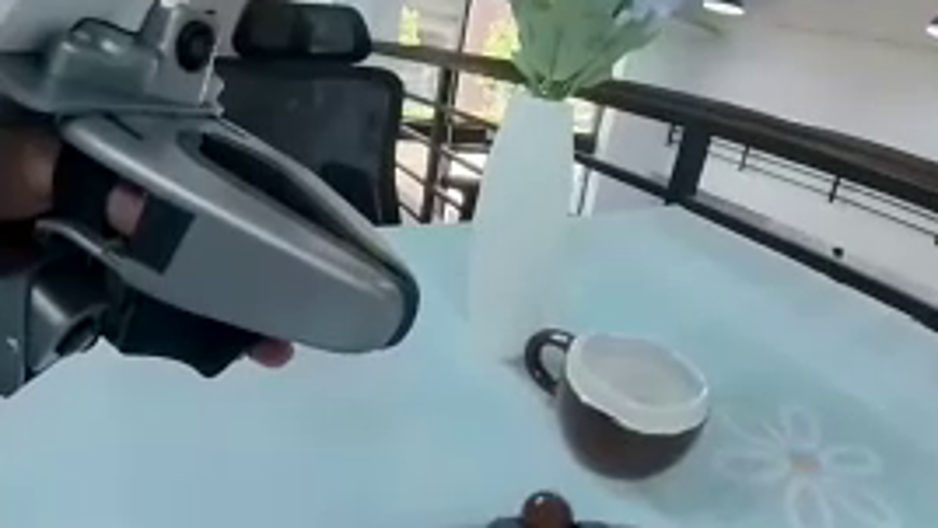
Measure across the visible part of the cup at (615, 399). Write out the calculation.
Real size ≈ 9.2 cm
Edge pixels: (609, 473), (621, 337)
Size in the image = √((621 - 609)² + (473 - 337)²) = 137 px
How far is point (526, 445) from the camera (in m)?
0.350
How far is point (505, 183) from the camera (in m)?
0.395
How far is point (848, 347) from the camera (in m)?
0.583
